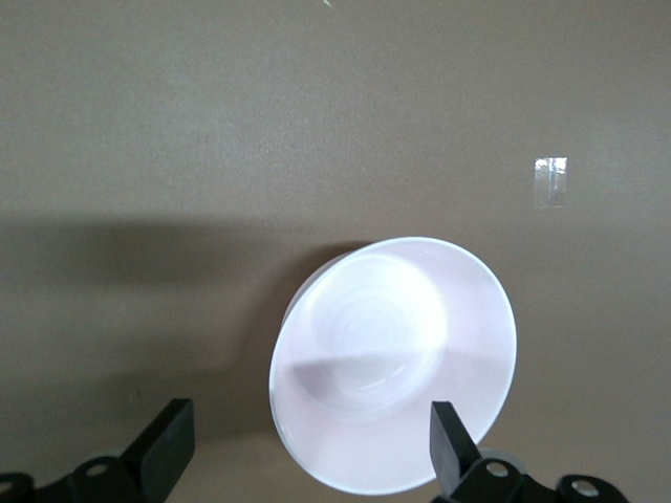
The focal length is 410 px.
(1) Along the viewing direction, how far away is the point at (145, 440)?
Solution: 12.0 centimeters.
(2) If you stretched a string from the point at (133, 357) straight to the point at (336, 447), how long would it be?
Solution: 10.6 centimeters.
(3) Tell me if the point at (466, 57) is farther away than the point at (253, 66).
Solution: Yep.
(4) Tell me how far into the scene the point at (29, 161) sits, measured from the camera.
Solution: 16.4 centimeters.
